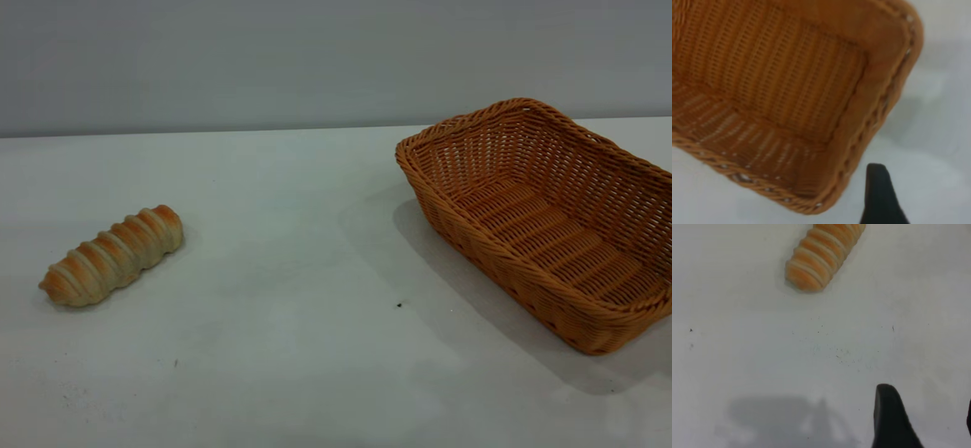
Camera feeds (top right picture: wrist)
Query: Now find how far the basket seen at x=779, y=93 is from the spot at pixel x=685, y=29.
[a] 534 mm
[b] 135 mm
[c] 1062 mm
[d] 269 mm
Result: b
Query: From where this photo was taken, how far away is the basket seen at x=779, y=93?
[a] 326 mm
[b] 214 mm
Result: a
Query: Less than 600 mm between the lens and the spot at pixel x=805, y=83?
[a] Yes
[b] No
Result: a
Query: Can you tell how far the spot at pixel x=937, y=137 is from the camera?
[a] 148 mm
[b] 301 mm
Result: b
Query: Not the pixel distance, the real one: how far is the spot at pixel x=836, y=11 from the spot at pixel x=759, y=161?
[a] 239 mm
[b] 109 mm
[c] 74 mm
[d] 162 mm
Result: d
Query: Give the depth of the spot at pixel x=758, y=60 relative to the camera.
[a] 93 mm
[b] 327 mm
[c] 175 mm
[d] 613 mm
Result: b
